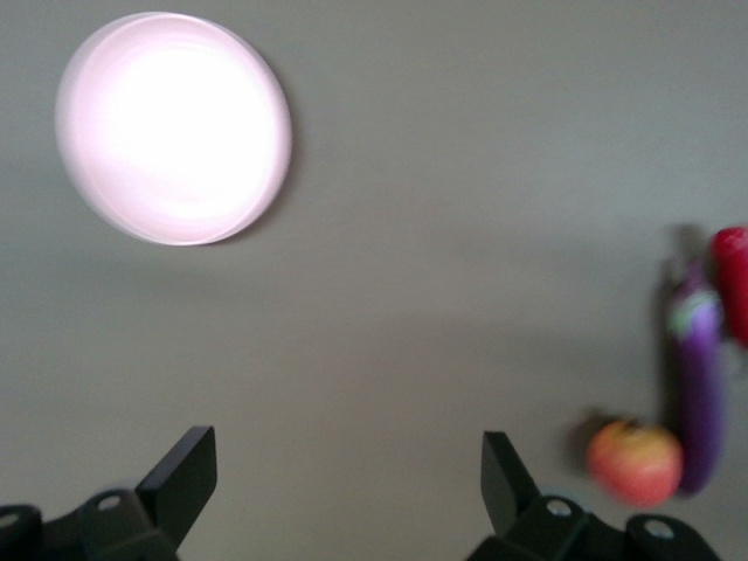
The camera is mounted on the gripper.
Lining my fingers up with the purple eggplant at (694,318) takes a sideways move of 30cm to the right.
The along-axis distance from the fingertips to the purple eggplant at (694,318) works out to 24cm.
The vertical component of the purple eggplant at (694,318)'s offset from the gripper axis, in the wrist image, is 1cm up.
